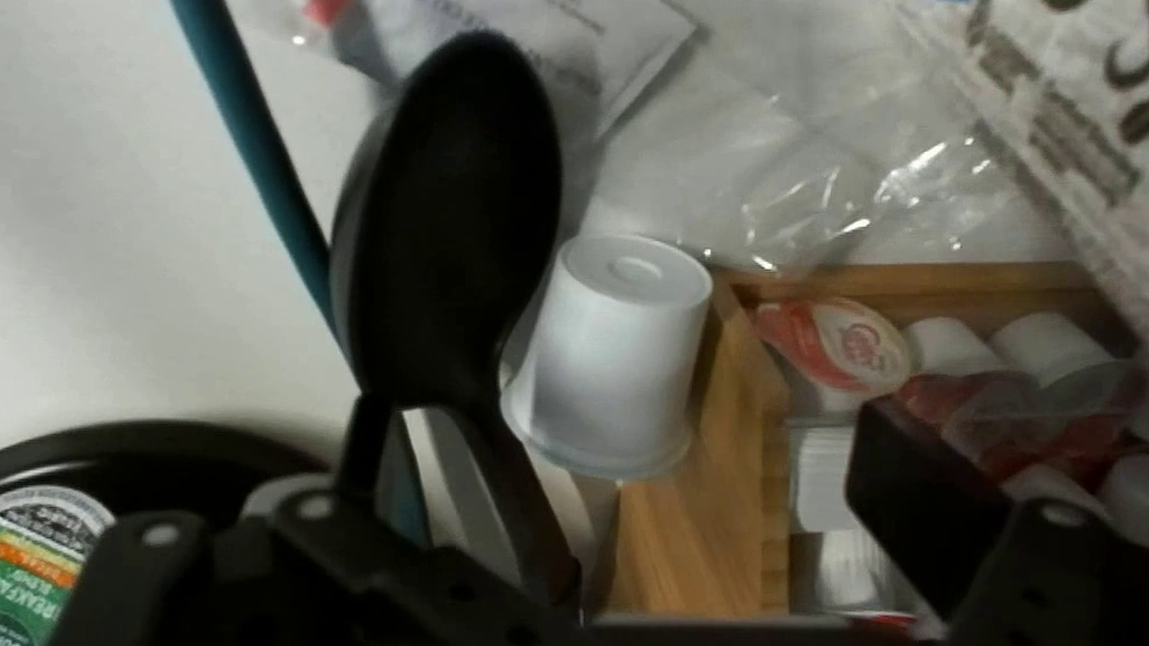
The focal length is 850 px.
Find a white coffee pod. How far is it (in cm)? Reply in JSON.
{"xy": [597, 390], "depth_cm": 19.6}
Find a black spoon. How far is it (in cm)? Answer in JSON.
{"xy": [448, 208], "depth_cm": 16.7}
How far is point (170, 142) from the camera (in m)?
0.184
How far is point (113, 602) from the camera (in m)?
0.095
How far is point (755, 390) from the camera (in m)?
0.193
